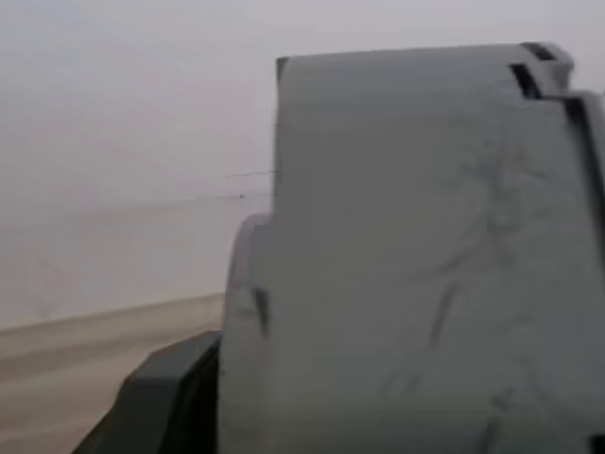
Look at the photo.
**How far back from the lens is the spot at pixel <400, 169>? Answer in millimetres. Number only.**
75

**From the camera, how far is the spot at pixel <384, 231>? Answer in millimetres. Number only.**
70

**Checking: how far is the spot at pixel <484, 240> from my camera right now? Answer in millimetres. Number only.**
69

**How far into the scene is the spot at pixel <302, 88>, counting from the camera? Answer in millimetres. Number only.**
87

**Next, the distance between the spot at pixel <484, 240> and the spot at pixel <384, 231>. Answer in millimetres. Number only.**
10

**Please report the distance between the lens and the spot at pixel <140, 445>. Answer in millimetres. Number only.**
68

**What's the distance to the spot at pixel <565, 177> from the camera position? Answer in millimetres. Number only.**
72

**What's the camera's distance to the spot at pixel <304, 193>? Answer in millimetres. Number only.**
74

